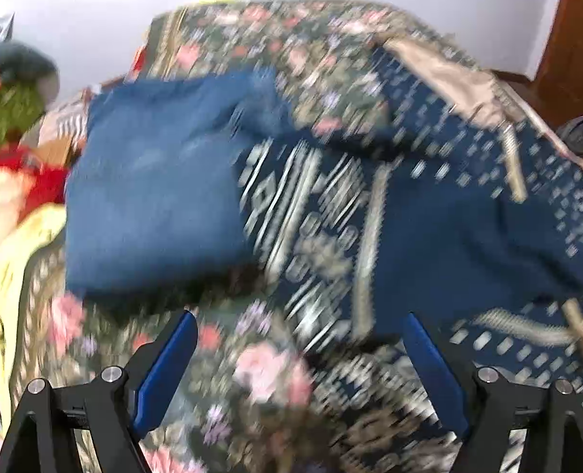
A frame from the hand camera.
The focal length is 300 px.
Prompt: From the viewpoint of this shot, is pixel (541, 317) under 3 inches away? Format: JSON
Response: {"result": false}

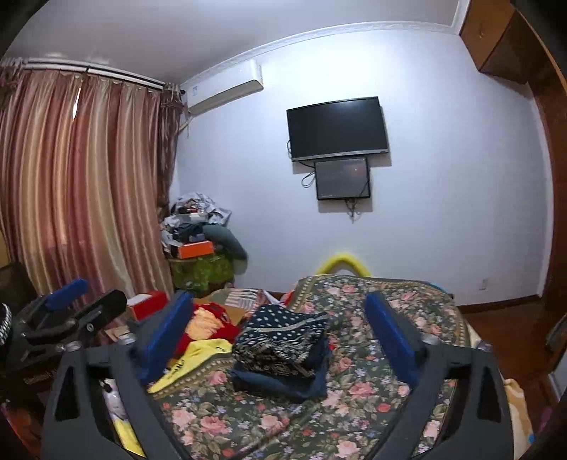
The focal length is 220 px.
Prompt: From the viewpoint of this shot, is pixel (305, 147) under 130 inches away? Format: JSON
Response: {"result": true}

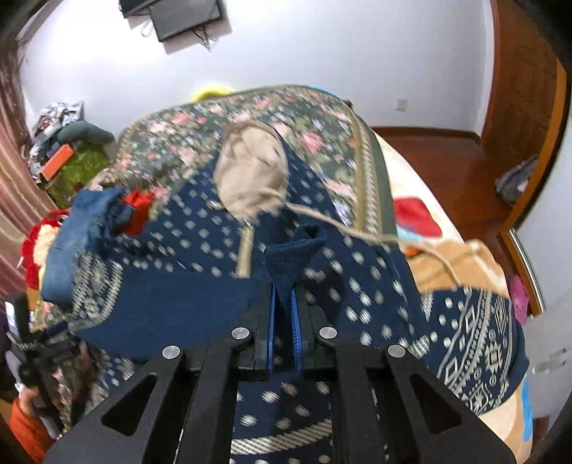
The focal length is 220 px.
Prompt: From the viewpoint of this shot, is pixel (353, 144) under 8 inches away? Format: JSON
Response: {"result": false}

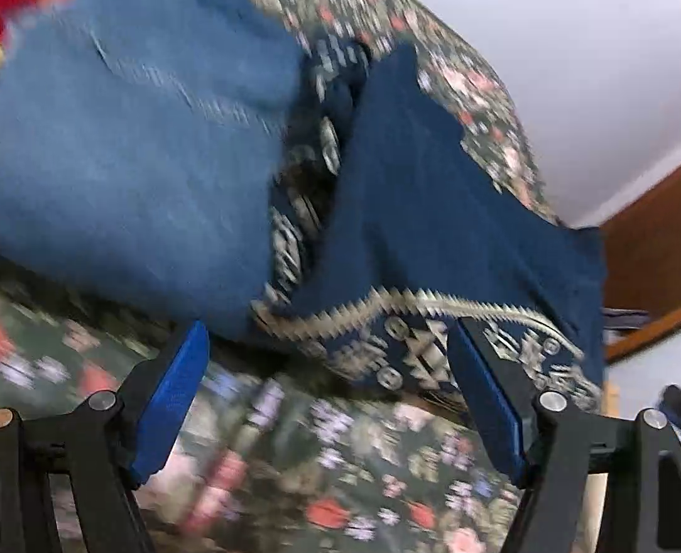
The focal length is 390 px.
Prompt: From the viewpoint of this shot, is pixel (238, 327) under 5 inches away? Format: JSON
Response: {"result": false}

